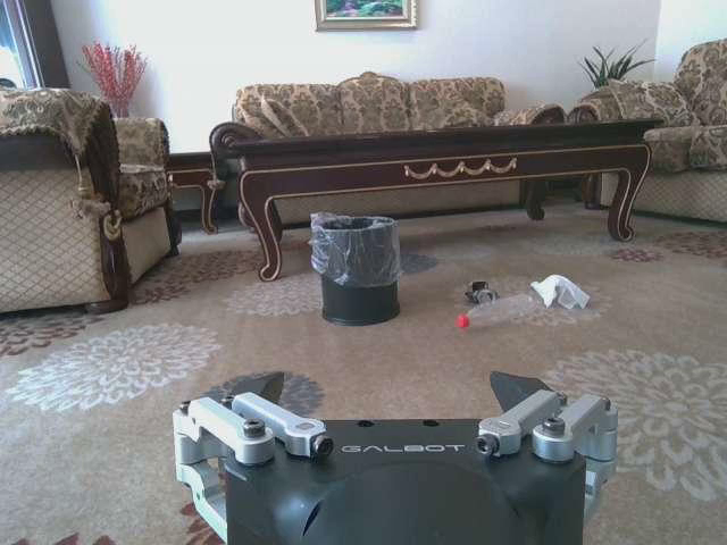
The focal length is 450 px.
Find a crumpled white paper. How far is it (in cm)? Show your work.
Position in the image: (562, 291)
Endpoints: (534, 292), (584, 292)
Size in the image = 584 − 534 = 50 px
Physical size ≈ 13.7 cm
Distance from the camera = focal length × physical size / size in the image = 450 × 13.7 / 50 = 123.3 cm
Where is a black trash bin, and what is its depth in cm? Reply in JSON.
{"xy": [358, 271], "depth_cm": 114.8}
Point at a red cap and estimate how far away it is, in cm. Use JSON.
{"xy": [462, 321], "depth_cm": 108.1}
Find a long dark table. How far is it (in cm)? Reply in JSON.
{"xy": [454, 153], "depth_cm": 167.9}
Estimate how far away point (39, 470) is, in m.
0.688
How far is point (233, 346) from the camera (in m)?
1.110
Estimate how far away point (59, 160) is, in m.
1.207
